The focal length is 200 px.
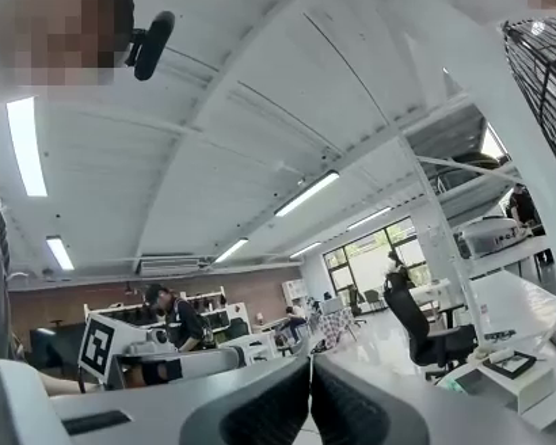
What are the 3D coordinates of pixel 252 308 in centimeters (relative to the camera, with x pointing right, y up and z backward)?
(-73.2, -229.4, -524.6)

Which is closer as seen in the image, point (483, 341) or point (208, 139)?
point (483, 341)

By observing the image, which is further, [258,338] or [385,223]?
[385,223]

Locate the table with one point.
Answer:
(520,383)

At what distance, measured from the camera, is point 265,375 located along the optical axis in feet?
0.254

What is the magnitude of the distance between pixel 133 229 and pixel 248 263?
296.4cm

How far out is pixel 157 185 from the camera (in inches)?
96.08

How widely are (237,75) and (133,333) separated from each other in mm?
1778

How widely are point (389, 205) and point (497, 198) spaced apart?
3618 millimetres

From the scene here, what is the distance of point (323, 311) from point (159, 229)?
3.443 metres

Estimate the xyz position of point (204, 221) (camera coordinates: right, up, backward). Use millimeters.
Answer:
(-1373, 32, -3819)

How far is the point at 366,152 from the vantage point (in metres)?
2.629

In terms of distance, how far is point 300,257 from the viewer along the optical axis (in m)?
5.764

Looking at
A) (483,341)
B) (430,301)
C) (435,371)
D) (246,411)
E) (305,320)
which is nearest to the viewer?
(246,411)

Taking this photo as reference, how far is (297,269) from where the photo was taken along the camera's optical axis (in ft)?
19.856

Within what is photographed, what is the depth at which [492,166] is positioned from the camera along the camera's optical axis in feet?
2.579

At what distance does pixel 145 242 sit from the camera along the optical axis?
12.456 ft

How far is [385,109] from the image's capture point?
2.177 m
